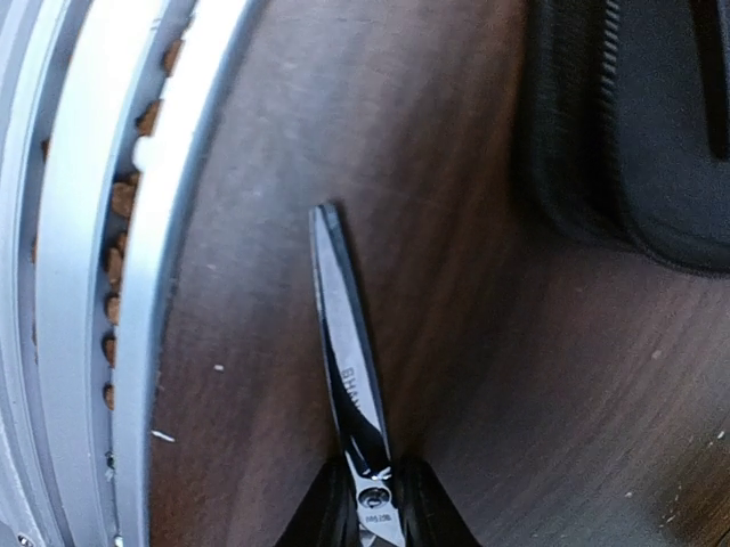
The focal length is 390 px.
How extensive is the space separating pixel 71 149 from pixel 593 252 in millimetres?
117

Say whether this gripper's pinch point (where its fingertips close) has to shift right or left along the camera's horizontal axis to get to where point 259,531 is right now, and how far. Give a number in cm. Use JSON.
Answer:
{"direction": "left", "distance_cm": 3.7}

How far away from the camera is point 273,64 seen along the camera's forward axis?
0.207 feet

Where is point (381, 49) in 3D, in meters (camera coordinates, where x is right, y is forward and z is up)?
(0.002, 0.062, 0.040)

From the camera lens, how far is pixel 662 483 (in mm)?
100

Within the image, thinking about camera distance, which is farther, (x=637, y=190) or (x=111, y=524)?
(x=111, y=524)

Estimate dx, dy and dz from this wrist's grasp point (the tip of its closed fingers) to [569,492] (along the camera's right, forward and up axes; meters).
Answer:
(0.061, 0.005, -0.015)

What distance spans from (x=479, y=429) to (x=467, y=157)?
63 mm

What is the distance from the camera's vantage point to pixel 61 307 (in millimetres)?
77

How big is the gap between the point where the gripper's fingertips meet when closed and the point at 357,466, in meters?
0.01

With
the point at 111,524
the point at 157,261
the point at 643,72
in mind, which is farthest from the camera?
the point at 111,524

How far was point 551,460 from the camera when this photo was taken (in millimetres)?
92

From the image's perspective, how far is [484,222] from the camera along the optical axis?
0.07m

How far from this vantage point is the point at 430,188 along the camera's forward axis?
70 mm

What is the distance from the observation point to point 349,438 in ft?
0.27

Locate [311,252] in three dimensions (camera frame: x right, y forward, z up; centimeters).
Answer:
(-1.1, 7.4, 0.4)

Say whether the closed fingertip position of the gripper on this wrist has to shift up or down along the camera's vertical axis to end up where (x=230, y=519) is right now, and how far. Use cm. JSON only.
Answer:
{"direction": "down", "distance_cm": 2.3}

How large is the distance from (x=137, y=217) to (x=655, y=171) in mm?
105

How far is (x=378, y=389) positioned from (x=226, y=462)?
4.9cm

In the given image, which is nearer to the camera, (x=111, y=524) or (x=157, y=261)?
(x=157, y=261)

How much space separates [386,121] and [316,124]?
1.3 cm

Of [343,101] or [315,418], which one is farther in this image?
[315,418]

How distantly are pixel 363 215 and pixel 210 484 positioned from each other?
0.289 feet

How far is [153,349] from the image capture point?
3.15 inches

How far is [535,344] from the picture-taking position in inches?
3.16

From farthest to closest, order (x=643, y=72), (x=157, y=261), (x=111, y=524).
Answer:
1. (x=111, y=524)
2. (x=157, y=261)
3. (x=643, y=72)

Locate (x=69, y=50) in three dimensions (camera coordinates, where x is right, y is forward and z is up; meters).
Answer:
(-0.068, 0.058, 0.049)
